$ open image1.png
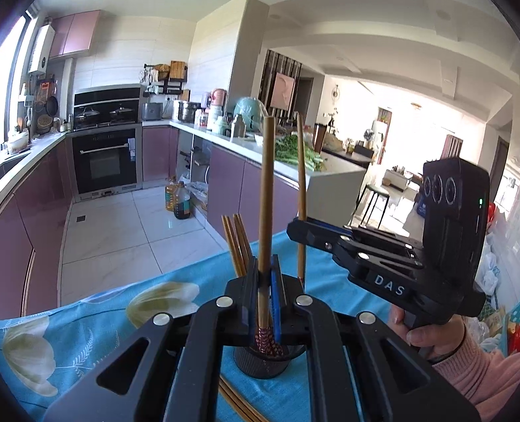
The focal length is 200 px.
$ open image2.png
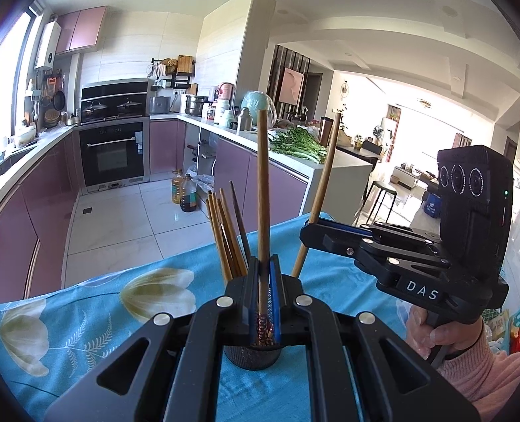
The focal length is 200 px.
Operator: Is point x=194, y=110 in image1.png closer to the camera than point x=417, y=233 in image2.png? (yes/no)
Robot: no
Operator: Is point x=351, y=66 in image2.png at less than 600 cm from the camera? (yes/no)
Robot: yes
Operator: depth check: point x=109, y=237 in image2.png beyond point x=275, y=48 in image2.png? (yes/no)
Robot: no
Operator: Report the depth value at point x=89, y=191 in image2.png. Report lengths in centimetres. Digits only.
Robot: 169
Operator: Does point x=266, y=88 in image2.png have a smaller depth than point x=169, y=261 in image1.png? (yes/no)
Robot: no
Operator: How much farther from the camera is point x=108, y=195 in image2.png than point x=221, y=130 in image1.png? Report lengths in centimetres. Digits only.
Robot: 39
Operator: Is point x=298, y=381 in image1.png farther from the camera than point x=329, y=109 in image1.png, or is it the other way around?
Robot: point x=329, y=109 in image1.png
